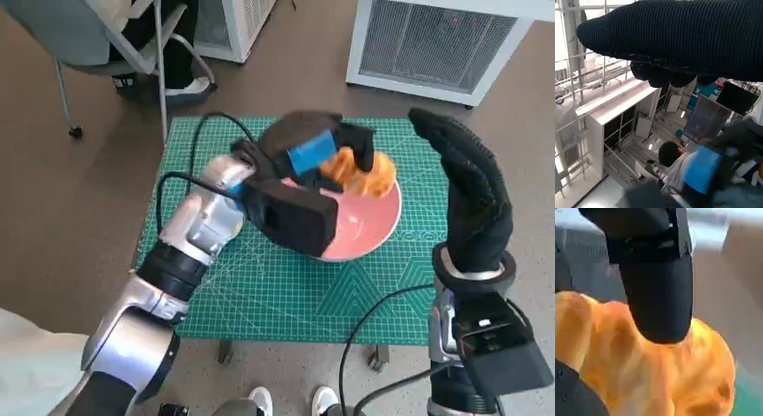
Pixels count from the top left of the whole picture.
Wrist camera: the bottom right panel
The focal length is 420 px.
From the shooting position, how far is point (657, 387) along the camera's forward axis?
153 mm

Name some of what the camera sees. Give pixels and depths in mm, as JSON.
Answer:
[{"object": "bread", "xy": [621, 372], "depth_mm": 149}]

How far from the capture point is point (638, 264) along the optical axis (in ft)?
0.458

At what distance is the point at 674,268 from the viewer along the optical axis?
14.0 centimetres

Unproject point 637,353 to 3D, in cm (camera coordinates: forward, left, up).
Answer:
(15.0, 0.8, -1.5)

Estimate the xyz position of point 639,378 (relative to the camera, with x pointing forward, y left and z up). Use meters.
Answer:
(0.151, 0.007, -0.024)

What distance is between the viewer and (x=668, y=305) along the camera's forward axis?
0.144 m

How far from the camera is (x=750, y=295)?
2356 mm

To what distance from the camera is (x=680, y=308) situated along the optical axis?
14.7 cm

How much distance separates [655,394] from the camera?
0.500 ft

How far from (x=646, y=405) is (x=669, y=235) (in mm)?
61

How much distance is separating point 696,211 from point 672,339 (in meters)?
0.886

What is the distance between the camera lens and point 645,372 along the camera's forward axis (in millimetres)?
151
